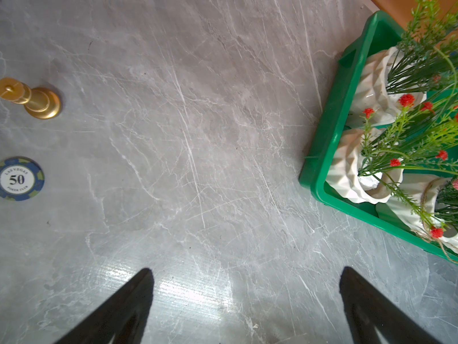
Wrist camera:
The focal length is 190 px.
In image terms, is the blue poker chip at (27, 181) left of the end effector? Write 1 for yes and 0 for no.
1

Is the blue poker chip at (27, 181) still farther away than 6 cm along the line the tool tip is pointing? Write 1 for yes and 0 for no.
1

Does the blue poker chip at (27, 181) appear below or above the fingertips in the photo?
above

